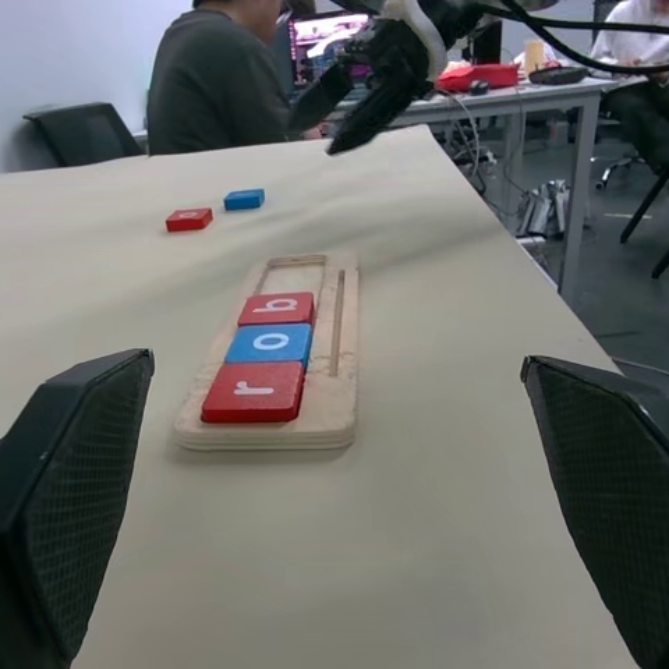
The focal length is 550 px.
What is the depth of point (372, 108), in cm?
36.0
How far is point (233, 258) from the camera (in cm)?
33.8
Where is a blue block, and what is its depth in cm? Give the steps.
Position in the image: (258, 342)
Endpoints: (233, 342), (310, 345)
Span in the image = √((310 − 233)² + (345 − 342)²) = 77 px
Physical span ≈ 3.1 cm
Depth = focal length × physical span / span in the image = 550 × 3.1 / 77 = 22.1 cm
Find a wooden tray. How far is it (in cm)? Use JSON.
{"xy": [329, 410], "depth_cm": 17.7}
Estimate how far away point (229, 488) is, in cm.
16.0
